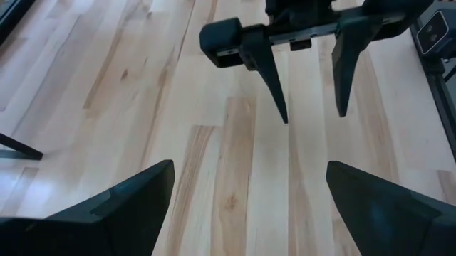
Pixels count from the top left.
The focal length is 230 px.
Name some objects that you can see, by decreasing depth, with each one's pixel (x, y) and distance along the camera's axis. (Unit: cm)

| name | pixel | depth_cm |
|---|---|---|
| black electronic device | [20, 150] | 30.3 |
| black electronic device | [437, 38] | 29.9 |
| black electronic device | [227, 43] | 21.0 |

